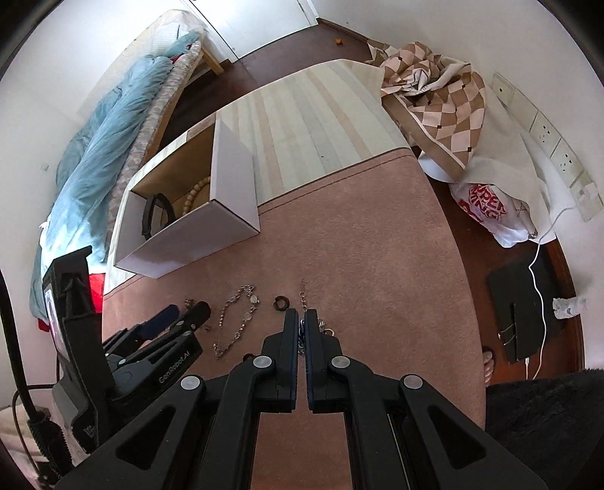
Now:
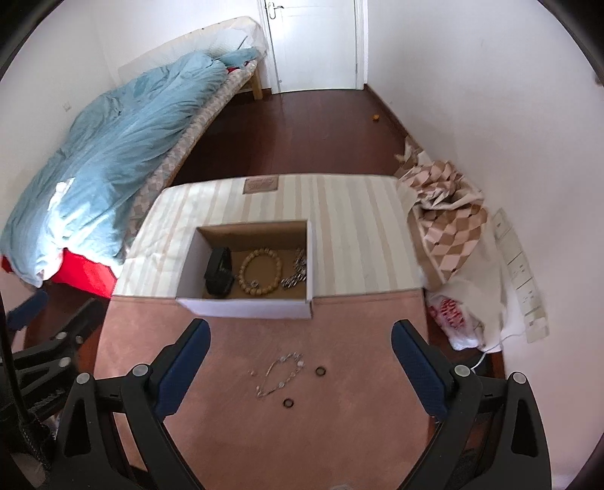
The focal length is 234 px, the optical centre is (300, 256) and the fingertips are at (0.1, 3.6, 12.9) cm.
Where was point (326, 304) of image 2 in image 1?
[275, 208]
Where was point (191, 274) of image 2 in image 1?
[131, 237]
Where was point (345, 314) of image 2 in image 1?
[304, 210]
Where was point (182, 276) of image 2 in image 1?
[119, 241]
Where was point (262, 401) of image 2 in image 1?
[222, 362]
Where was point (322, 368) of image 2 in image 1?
[282, 298]
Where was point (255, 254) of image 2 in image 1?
[196, 189]
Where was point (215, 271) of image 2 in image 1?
[147, 221]
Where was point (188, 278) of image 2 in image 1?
[127, 241]
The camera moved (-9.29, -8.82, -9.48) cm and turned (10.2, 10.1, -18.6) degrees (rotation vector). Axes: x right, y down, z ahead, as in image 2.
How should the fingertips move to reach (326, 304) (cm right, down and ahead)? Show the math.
In image 1: (275, 208)
Lens distortion: small
With the camera's turn undone = (275, 208) rotated by (-10.2, -10.1, 18.6) degrees = (244, 237)
Parallax in x = 244 - 326 = -82 px
Pixels from centre = 244 - 300 = -56 px
Depth = (focal length * move right - pixels from centre * move ahead) / parallax = (234 * (-9.29) - (-56) * (-9.48)) / (-82) = (-2173.86 - 530.88) / (-82) = -2704.74 / (-82) = 33.0 cm
Right of the camera ~ 3.8 cm
Down from the camera ~ 7.0 cm
From the fingertips = (right, down, depth) - fingertips = (3.8, 7.0, 33.0) - (0.1, 3.6, 12.9) = (3.7, 3.4, 20.1) cm
If I closed now, would that point be between the fingertips? no
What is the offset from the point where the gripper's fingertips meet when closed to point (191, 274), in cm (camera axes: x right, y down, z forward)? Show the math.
In image 1: (131, 237)
Lens distortion: too large to triangulate
Depth by eye ~ 31.5 cm
Right of the camera ~ -15.9 cm
Down from the camera ~ 2.7 cm
From the fingertips = (right, down, depth) - fingertips = (-15.9, 2.7, 31.5) - (0.1, 3.6, 12.9) = (-16.0, -0.9, 18.6) cm
If I closed now, would that point be between the fingertips? no
